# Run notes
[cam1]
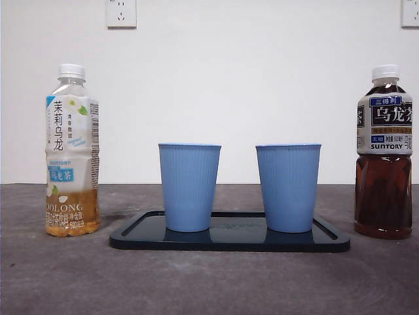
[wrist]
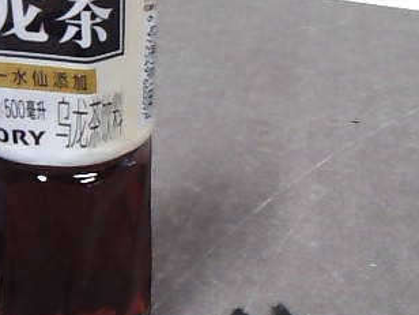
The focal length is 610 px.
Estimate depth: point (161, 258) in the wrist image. 12.0 in
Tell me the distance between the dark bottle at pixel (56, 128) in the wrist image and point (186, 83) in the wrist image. 11.5 in
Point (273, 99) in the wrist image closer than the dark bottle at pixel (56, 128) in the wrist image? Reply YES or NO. NO
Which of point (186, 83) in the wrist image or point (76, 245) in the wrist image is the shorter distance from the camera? point (76, 245) in the wrist image
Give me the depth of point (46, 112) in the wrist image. 7.1 in
